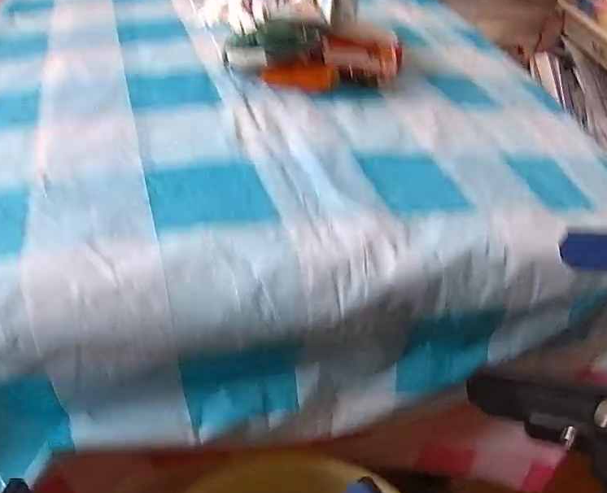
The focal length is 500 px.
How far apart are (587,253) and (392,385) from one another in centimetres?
12.3

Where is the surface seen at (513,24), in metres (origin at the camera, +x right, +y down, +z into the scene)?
(0.491, -0.514, 0.988)

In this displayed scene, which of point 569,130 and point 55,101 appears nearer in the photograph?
point 55,101

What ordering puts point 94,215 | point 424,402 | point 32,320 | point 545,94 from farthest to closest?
point 545,94 → point 424,402 → point 94,215 → point 32,320

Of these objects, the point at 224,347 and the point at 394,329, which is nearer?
the point at 224,347

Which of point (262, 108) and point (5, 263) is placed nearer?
point (5, 263)

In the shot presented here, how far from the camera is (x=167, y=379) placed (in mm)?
215

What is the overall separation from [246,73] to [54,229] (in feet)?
0.616

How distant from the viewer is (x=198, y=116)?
0.282 m

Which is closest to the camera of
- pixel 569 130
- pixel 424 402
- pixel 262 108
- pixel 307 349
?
pixel 307 349

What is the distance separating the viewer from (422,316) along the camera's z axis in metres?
0.235

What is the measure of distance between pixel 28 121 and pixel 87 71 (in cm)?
7.2

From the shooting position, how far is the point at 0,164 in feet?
0.748

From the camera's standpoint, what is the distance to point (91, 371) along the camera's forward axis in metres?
0.194

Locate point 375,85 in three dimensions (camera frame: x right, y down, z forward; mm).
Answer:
(56, -118, 351)

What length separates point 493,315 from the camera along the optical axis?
251mm

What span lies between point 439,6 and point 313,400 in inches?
19.99

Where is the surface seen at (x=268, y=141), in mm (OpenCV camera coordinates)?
(-17, -57, 272)

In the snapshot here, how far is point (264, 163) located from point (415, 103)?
145 mm

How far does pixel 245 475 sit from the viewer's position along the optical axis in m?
0.316

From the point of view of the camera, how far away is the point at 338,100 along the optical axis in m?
0.323

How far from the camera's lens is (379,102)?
332mm

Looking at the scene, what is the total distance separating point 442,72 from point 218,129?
8.68 inches
